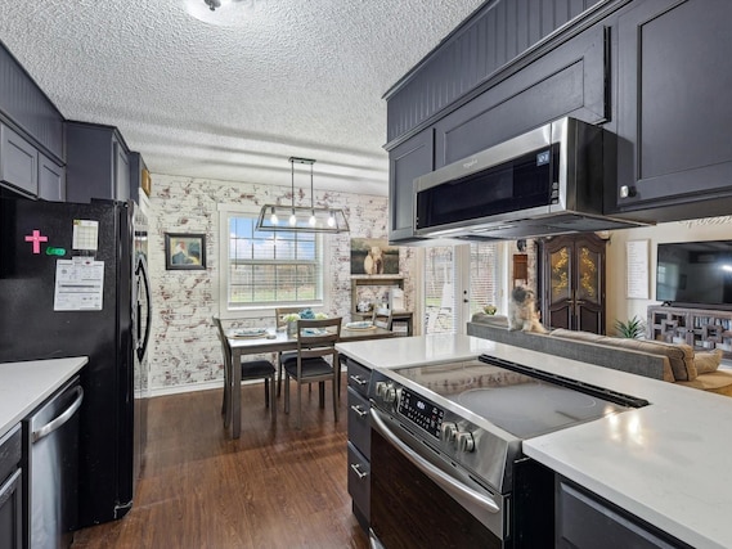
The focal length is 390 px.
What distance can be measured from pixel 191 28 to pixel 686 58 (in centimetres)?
189

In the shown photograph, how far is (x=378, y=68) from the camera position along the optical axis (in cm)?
218

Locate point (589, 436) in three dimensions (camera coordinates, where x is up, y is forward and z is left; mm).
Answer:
(-438, 1062, -605)

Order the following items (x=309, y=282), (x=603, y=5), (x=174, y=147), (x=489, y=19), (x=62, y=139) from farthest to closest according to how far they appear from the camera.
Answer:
1. (x=309, y=282)
2. (x=174, y=147)
3. (x=62, y=139)
4. (x=489, y=19)
5. (x=603, y=5)

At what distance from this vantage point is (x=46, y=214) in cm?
203

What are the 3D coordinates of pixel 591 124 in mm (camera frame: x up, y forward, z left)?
(485, 1266, -725)

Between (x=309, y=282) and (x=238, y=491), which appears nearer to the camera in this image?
(x=238, y=491)

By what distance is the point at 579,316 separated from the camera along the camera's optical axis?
5497 millimetres

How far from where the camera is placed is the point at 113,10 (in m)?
1.67

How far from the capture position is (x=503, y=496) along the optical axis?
1041 mm

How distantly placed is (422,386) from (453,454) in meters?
0.34

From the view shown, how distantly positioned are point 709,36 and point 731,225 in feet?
16.3

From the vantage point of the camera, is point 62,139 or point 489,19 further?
point 62,139

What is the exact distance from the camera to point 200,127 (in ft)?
9.95

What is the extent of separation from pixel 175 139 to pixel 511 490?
342 centimetres

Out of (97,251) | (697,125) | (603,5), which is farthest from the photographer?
(97,251)

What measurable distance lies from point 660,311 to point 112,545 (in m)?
5.90

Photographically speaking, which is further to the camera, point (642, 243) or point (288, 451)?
point (642, 243)

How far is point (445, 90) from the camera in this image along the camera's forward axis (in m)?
1.98

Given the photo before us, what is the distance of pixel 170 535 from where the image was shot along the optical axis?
204 cm

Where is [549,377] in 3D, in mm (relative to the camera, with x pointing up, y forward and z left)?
(-439, 1679, -785)

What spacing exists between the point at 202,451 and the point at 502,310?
14.2 feet

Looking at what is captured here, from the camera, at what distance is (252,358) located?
516 cm
